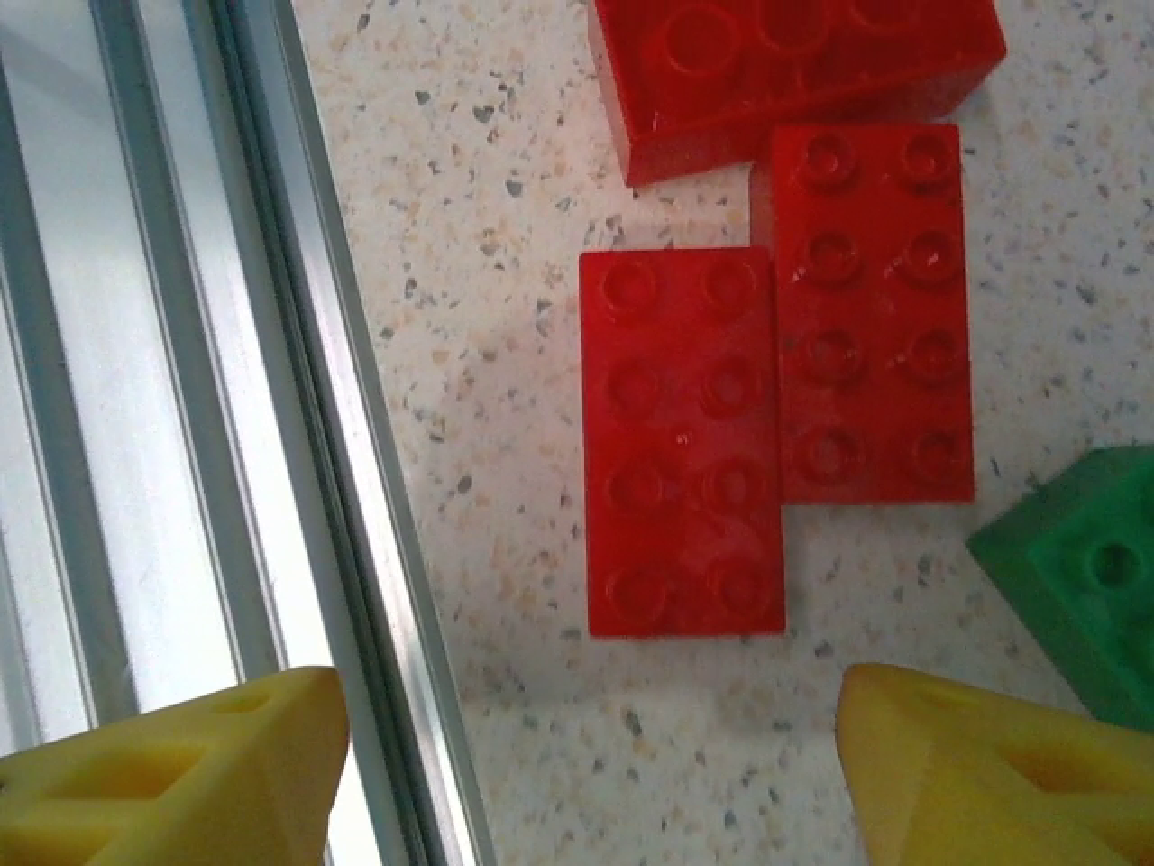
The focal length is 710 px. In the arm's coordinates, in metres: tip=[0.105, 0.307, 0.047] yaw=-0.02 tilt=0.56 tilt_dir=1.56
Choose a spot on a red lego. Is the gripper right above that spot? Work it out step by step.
Red lego: pixel (682, 509)
Spot straight below the gripper: (590, 650)
Gap right in the picture ≈ 0.015 m
Gap up in the picture ≈ 0.025 m
Picture right, in the arm's axes = (cos(yaw), sin(yaw)) = (cos(-0.02), sin(-0.02)) = (1.000, -0.020)
Picture up, in the arm's axes = (-sin(yaw), cos(yaw)) = (0.020, 1.000)
Move = gap right × picture right + gap up × picture up = 0.015 × (1.000, -0.020) + 0.025 × (0.020, 1.000) = (0.015, 0.025) m
New position = tip + move = (0.105, 0.307) + (0.015, 0.025) = (0.120, 0.332) m
Distance to move = √(0.015² + 0.025²) = 0.029 m
Lined up (within 0.02 m)? 0.029 ≥ 0.02, so no
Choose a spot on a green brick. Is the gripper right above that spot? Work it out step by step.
Green brick: pixel (1068, 554)
Spot straight below the gripper: (590, 650)
Gap right in the picture ≈ 0.078 m
Gap up in the picture ≈ 0.018 m
Picture right, in the arm's axes = (cos(yaw), sin(yaw)) = (cos(-0.02), sin(-0.02)) = (1.000, -0.020)
Picture up, in the arm's axes = (-sin(yaw), cos(yaw)) = (0.020, 1.000)
Move = gap right × picture right + gap up × picture up = 0.078 × (1.000, -0.020) + 0.018 × (0.020, 1.000) = (0.078, 0.016) m
New position = tip + move = (0.105, 0.307) + (0.078, 0.016) = (0.183, 0.323) m
Distance to move = √(0.078² + 0.016²) = 0.080 m
Lined up (within 0.02 m)? 0.080 ≥ 0.02, so no
